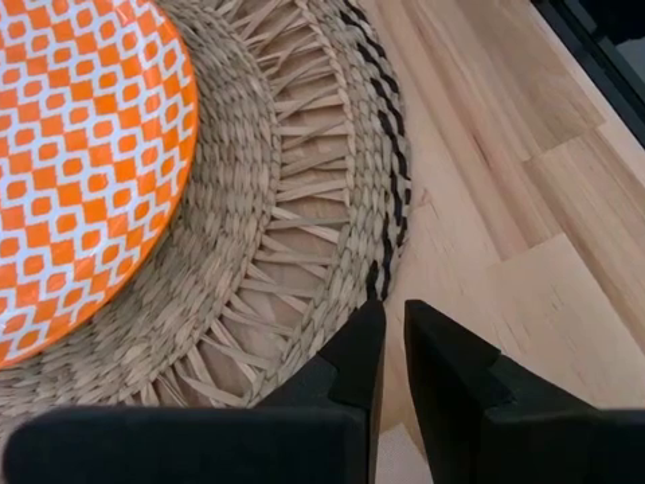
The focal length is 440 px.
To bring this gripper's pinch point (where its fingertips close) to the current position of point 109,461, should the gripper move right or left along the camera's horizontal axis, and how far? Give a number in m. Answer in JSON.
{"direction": "left", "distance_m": 0.036}

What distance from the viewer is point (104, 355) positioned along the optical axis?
19.8 centimetres

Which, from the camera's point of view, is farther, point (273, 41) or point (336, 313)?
point (273, 41)

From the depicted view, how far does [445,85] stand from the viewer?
0.213m

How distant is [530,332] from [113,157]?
0.205m

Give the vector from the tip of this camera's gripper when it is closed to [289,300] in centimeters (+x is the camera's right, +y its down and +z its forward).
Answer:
(-3.2, 0.5, 8.2)

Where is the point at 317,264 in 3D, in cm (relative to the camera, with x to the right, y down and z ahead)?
(-0.2, 1.0, 19.3)

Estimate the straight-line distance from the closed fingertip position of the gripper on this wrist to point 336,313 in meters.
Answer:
0.078

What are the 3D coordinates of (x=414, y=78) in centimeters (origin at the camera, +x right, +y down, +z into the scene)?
(4.7, -8.2, 21.7)

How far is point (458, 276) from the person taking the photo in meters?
0.186

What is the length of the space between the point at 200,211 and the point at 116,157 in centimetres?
4.8

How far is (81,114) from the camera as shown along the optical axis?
22.5 centimetres

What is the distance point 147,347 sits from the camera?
19.5 cm

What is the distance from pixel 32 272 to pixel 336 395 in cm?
19.3

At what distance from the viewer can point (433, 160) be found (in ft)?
0.664

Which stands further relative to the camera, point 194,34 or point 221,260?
point 194,34

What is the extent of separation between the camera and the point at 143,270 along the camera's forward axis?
206 mm

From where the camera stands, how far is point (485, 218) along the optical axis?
19.2cm

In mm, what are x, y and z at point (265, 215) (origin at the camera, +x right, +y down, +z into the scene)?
(-26, -12, 204)

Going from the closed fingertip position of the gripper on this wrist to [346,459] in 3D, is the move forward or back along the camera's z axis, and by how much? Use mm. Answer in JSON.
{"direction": "back", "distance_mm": 73}

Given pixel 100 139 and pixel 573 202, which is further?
pixel 100 139

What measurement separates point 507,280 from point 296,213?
99 millimetres

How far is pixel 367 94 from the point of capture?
21.4 cm

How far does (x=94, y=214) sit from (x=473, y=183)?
0.175m

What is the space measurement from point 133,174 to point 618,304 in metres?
0.222
